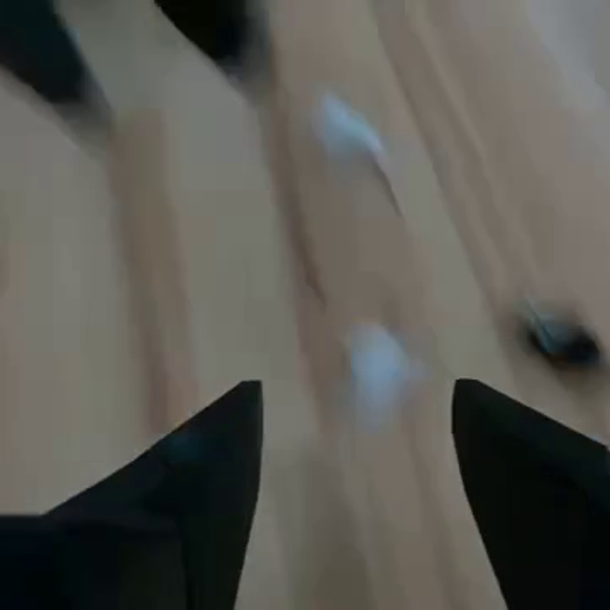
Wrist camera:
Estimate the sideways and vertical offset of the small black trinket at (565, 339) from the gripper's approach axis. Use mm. 86 mm to the right and 27 mm down
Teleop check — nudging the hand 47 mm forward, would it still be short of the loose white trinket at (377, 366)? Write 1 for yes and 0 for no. 1
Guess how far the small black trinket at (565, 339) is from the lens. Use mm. about 202 mm
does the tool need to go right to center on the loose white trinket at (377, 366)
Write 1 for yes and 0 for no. 1
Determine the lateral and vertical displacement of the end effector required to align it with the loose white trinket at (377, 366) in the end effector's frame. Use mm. 17 mm to the right and 37 mm down
